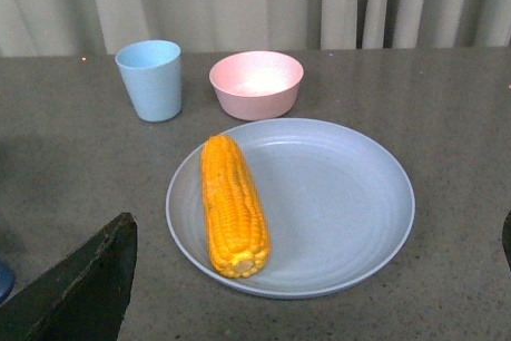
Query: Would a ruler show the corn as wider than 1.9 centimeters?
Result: yes
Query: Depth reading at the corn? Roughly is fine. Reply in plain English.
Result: The scene depth at the corn is 34 centimeters.
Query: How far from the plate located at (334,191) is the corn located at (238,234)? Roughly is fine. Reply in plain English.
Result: The estimated distance from the plate located at (334,191) to the corn located at (238,234) is 13 centimeters.
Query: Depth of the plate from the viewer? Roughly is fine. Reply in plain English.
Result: The plate lies at roughly 43 centimeters from the camera.
